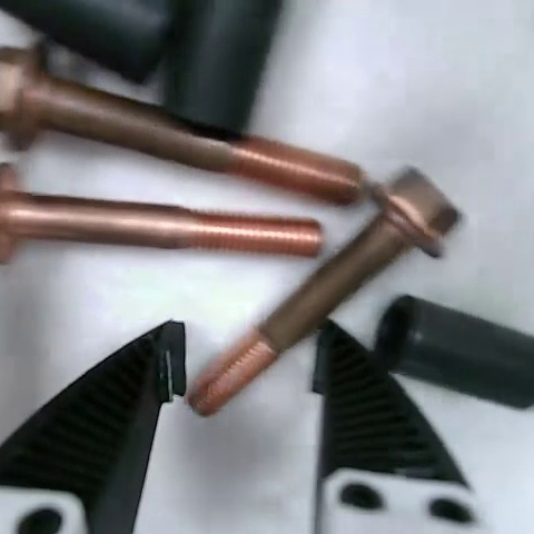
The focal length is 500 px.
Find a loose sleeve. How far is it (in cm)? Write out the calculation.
Pixel: (472, 354)
Edge pixels: (454, 389), (477, 317)
Apparent size = sqrt((477 - 454)^2 + (389 - 317)^2) = 76 px
True size ≈ 1.8 cm
Distance from the camera = focal length * true size / apparent size = 500 * 1.8 / 76 = 11.8 cm
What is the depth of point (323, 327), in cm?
12.2
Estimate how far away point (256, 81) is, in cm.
9.6
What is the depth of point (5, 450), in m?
0.09
